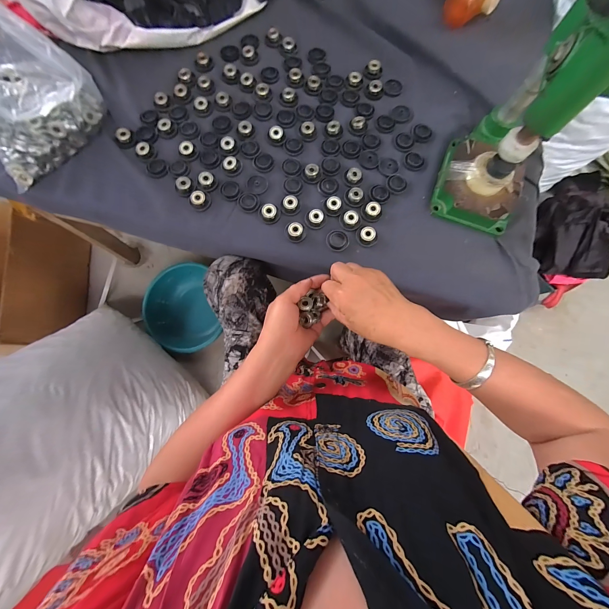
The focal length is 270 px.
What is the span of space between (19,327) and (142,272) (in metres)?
0.337

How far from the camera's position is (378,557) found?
0.494 ft

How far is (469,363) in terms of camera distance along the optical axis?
0.282m

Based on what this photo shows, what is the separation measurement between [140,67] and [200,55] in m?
0.110

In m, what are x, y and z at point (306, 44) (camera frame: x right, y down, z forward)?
(0.004, -0.479, 0.497)

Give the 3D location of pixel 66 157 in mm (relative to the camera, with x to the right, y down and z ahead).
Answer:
(-389, -240, 442)

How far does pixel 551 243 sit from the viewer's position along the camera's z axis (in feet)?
2.491

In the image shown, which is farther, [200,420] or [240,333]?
[240,333]

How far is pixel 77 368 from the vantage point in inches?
20.82

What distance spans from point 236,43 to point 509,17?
533mm

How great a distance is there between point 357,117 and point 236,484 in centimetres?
54.0

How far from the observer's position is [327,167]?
1.434 ft

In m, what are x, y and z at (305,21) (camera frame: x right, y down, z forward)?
(0.003, -0.532, 0.506)

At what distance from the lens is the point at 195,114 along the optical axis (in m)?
0.464

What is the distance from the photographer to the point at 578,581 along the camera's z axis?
0.509 ft

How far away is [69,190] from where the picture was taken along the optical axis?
0.437 meters

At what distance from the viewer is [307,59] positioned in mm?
491

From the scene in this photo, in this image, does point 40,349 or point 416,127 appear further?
point 40,349

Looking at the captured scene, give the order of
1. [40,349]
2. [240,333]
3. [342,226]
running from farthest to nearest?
[40,349]
[240,333]
[342,226]

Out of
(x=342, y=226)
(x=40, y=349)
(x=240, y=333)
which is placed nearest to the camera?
(x=342, y=226)

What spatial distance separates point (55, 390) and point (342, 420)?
20.69 inches

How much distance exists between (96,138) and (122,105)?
79 millimetres

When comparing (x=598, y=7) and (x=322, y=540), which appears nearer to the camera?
(x=322, y=540)
